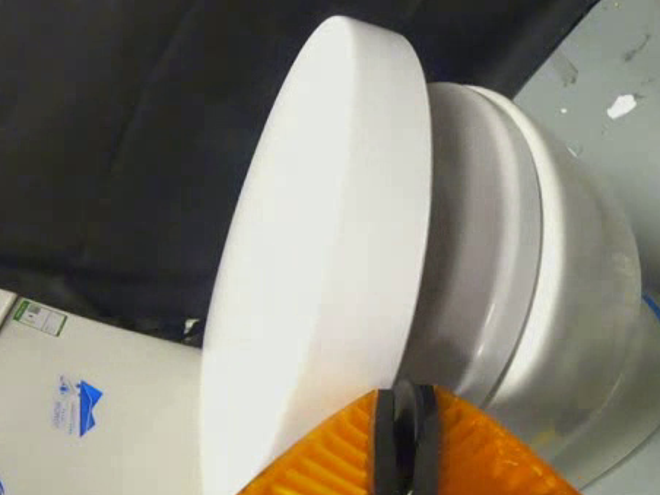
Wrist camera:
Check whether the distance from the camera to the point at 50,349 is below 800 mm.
Yes
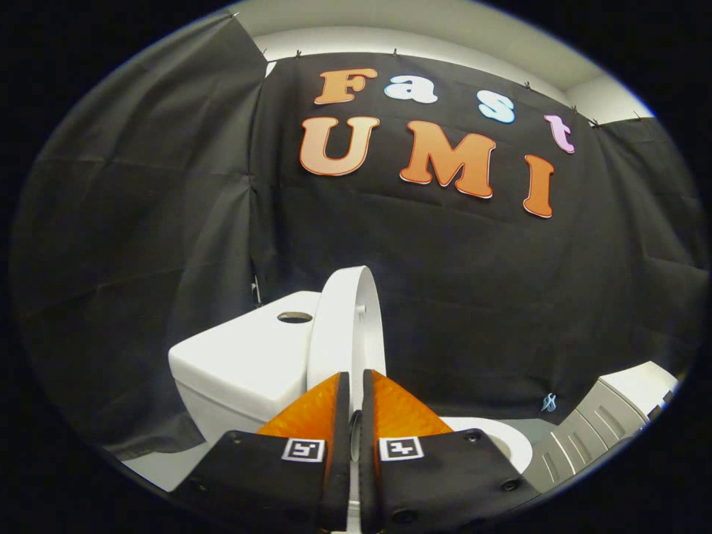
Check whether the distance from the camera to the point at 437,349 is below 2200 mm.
Yes
